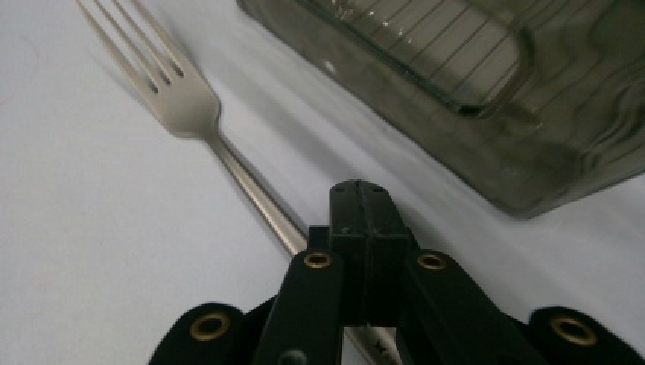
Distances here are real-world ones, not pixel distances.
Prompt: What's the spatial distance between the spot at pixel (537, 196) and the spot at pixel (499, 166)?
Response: 0.5 in

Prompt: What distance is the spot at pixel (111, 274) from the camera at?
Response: 4.4 in

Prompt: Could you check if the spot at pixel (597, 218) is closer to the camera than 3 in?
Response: No

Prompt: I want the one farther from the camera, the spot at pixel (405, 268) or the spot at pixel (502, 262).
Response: The spot at pixel (502, 262)

